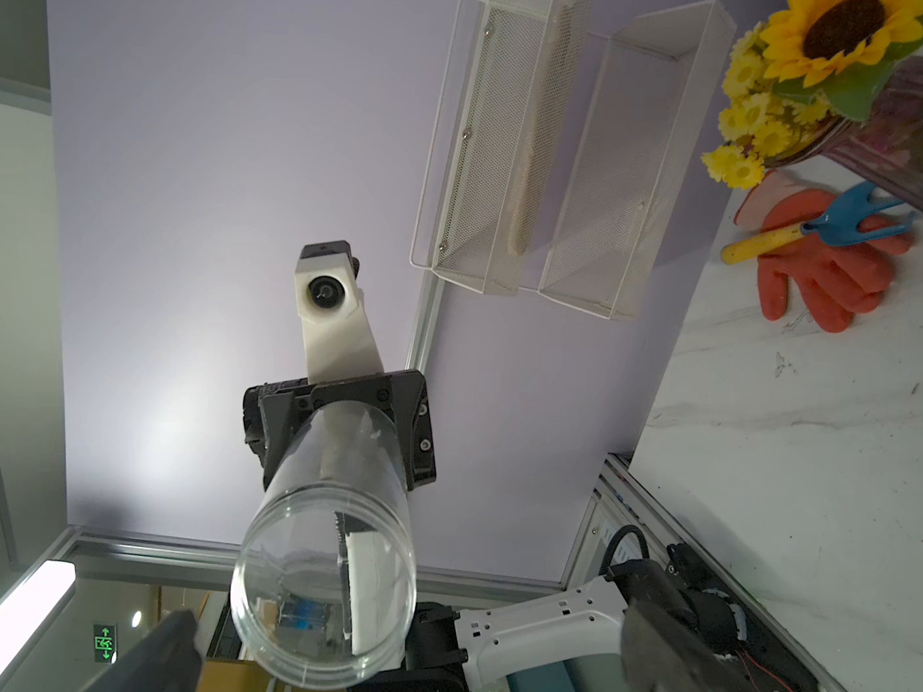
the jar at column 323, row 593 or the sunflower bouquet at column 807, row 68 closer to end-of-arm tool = jar
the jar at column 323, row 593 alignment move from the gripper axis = 2.9 cm left, 4.0 cm down
